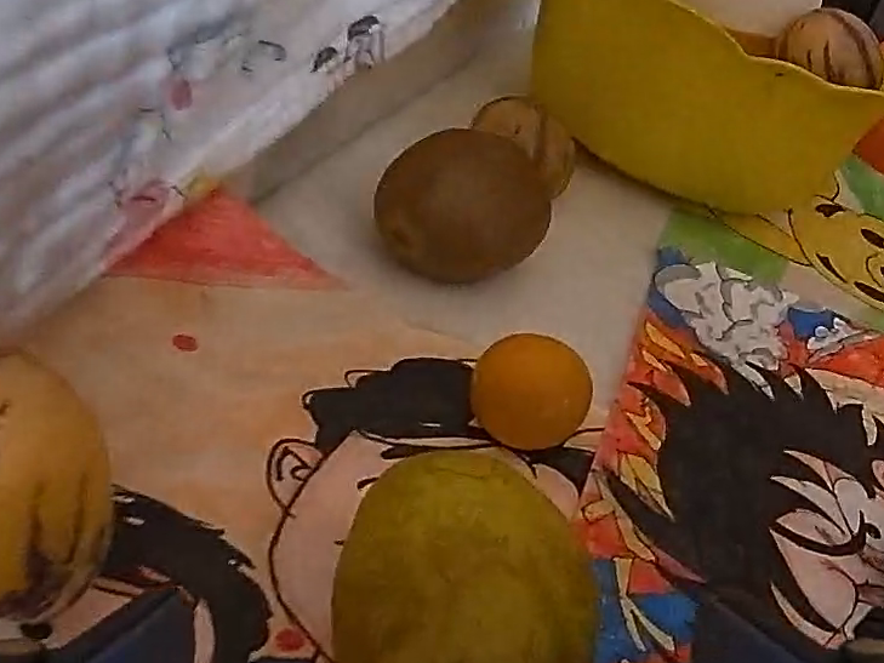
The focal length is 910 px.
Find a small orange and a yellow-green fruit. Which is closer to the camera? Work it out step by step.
Small orange: at (532, 384), depth ≈ 24.5 cm
Yellow-green fruit: at (466, 592), depth ≈ 15.2 cm
Comparison: 15.2 < 24.5
Closer to the camera: yellow-green fruit
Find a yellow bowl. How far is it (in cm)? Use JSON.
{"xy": [640, 78], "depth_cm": 37.2}
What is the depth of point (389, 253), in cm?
31.3
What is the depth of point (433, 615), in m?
0.150
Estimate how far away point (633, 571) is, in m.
0.232
